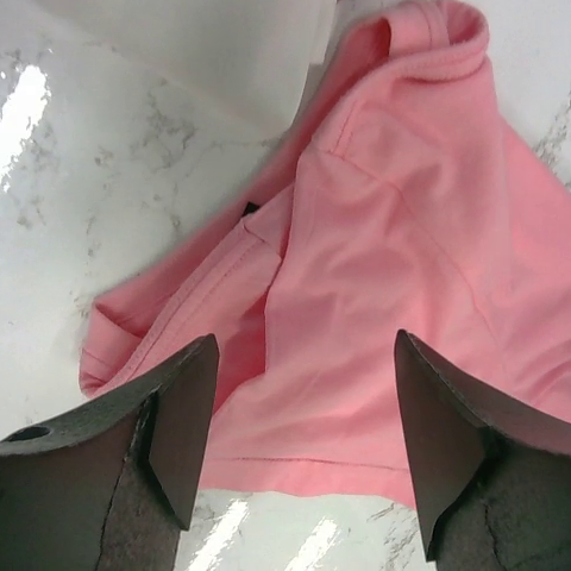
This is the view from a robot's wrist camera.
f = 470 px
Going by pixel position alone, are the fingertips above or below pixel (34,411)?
above

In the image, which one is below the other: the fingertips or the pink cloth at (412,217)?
the fingertips

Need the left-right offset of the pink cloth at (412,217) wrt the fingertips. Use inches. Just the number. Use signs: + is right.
+1.8

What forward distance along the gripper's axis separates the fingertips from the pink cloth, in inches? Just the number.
2.6

